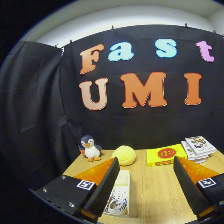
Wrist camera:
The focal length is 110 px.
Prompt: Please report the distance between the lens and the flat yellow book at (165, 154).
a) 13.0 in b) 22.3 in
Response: b

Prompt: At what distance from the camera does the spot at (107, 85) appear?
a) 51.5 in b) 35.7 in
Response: b

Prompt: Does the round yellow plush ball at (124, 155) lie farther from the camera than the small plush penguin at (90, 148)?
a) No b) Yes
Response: a

